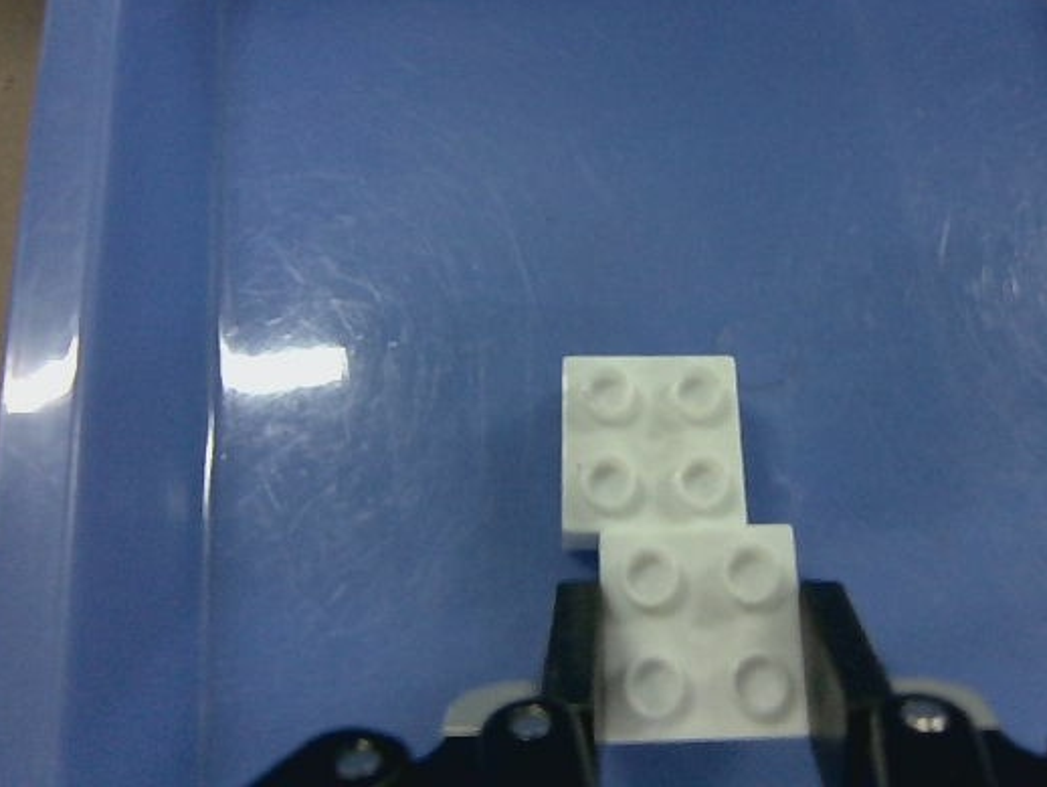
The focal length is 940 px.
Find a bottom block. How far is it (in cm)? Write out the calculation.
Location: (649, 446)
Edge pixels: (562, 448), (740, 448)
Apparent size = 740 - 562 = 178 px
Real size ≈ 3.1 cm
Distance = focal length * real size / apparent size = 940 * 3.1 / 178 = 16.4 cm
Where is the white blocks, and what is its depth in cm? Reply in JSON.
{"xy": [678, 543], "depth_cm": 15.2}
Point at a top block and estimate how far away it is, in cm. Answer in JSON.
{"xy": [702, 632], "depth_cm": 14.7}
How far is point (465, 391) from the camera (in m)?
0.188
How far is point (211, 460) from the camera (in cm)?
17.9
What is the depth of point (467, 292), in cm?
19.6
